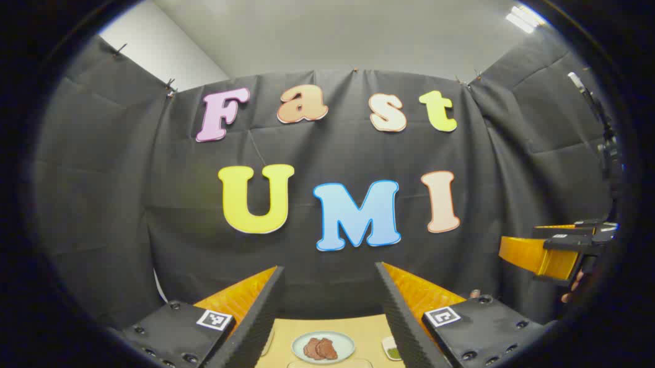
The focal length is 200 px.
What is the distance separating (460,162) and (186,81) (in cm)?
227.5

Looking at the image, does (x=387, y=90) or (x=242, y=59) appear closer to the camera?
(x=387, y=90)

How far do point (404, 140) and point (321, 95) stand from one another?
0.341 meters

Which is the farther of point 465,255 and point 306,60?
point 306,60

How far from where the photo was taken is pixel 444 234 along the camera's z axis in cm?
59.5

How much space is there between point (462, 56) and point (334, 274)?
7.761 feet

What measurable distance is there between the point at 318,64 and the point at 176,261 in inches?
91.03

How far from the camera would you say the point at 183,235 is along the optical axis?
57.7 centimetres

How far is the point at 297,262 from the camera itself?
581 millimetres

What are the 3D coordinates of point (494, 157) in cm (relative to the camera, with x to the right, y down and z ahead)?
(66.3, -11.9, 57.1)

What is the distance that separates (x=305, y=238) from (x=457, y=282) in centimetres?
65.1

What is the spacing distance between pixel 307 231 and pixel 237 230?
0.234 m

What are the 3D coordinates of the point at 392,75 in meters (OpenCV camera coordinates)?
(0.263, -0.494, 0.658)

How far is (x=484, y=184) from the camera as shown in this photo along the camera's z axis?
0.578 metres

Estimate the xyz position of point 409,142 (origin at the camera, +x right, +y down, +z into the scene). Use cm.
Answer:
(28.3, -16.0, 62.6)

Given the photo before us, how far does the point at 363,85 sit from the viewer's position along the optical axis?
650 millimetres

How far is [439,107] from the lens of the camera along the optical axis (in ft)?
2.096

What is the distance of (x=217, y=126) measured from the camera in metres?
0.631

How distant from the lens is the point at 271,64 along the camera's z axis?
5.991 ft

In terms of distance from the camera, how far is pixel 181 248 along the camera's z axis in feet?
1.878

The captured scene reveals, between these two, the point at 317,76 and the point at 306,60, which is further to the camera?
the point at 306,60
